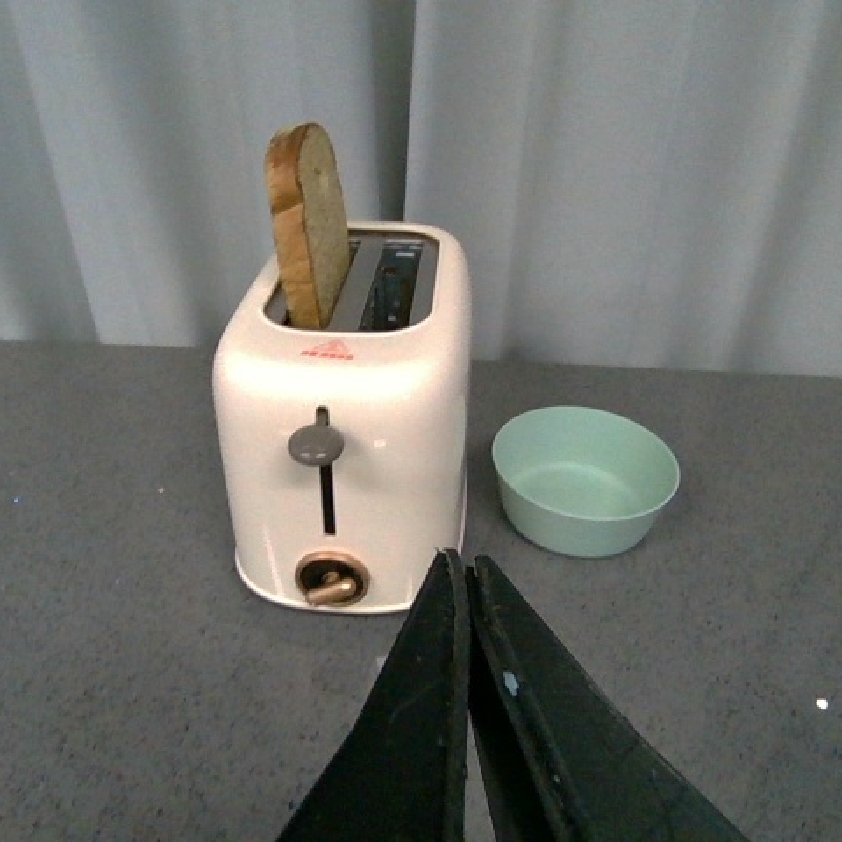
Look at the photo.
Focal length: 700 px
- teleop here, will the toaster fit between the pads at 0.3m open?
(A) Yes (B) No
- A
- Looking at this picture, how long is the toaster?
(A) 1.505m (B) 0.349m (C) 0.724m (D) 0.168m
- D
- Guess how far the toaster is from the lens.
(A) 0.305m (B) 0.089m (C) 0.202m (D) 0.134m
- A
